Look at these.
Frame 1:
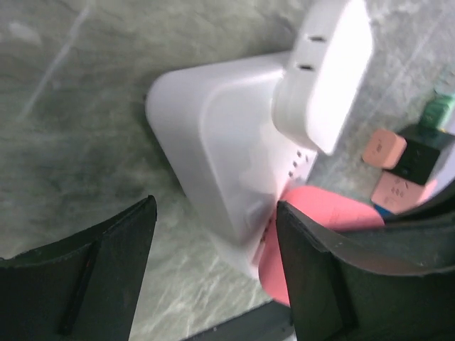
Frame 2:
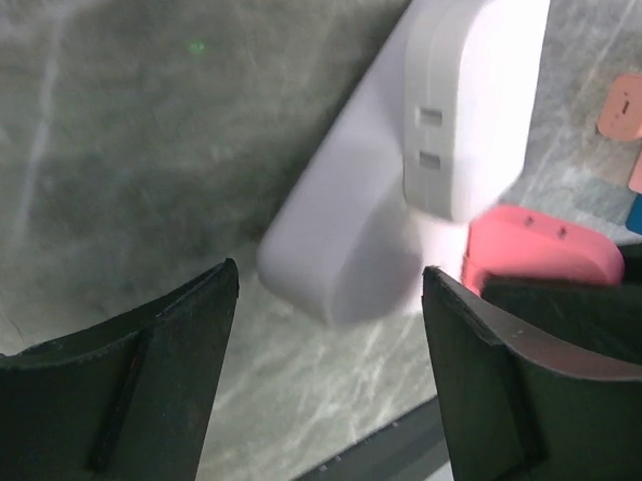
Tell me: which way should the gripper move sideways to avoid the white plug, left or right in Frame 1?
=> Left.
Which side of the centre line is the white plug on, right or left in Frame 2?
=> Right.
